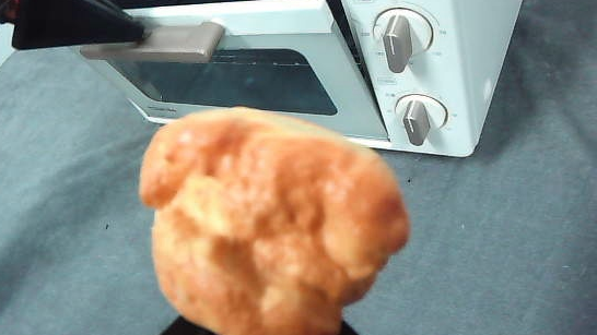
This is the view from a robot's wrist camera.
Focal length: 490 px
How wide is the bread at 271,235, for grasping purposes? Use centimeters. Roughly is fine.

5 cm.

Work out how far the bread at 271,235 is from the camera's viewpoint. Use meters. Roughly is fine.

0.08 m.

